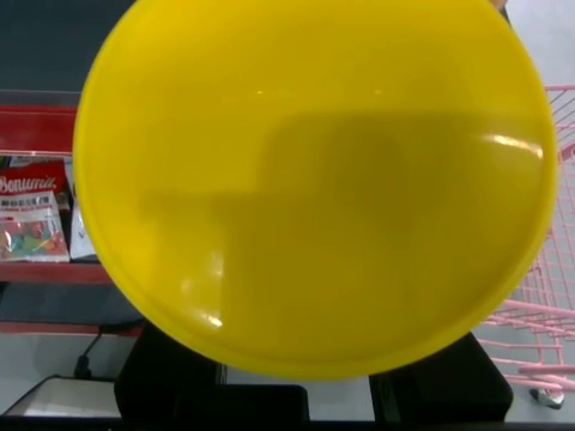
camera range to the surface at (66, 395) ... 82.7 centimetres
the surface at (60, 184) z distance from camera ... 64.1 centimetres
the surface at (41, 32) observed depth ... 28.6 centimetres
